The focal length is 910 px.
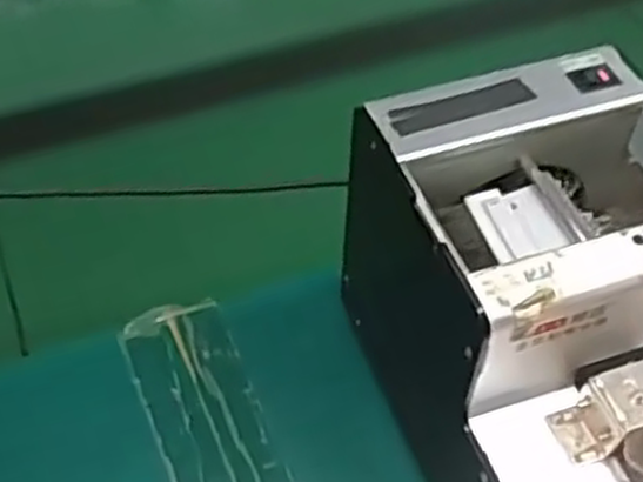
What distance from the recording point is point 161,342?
0.489m

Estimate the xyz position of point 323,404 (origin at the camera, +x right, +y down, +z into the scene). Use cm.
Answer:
(0.1, 8.4, 46.0)

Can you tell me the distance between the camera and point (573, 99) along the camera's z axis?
39.8 cm

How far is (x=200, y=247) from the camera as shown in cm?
54.0

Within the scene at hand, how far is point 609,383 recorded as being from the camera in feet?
1.154

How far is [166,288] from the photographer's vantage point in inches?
20.56

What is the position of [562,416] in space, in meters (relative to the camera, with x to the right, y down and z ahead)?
(0.097, 0.071, 0.366)

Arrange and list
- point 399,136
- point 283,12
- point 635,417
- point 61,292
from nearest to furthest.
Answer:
point 635,417
point 399,136
point 61,292
point 283,12

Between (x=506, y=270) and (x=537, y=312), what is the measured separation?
0.062ft

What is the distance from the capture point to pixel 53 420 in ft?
1.507

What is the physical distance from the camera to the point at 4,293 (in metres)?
0.529

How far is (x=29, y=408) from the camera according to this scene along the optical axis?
465 millimetres

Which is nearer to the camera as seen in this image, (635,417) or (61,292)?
(635,417)

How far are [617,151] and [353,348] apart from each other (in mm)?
164

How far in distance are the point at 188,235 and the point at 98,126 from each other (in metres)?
0.172

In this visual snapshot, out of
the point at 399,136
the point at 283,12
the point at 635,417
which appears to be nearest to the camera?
the point at 635,417

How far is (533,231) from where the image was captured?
1.222ft

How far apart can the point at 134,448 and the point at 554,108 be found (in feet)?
0.832

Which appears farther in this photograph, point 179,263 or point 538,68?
point 179,263

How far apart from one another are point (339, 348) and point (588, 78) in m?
0.183

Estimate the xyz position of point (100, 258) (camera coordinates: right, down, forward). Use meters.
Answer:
(-0.131, 0.011, 0.542)

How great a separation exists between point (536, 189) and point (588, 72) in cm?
5.9

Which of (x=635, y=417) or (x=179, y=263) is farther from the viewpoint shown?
(x=179, y=263)
